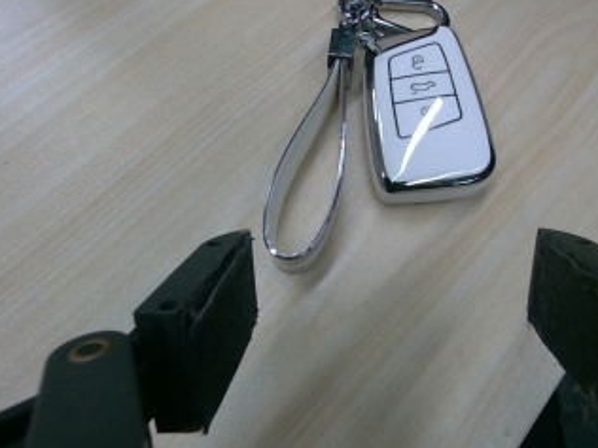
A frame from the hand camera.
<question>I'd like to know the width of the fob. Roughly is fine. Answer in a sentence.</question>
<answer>Width-wise, the fob comes in at 39 millimetres.</answer>
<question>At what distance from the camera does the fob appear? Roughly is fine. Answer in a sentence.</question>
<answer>Along the camera's viewing axis, the fob is 133 millimetres out.</answer>
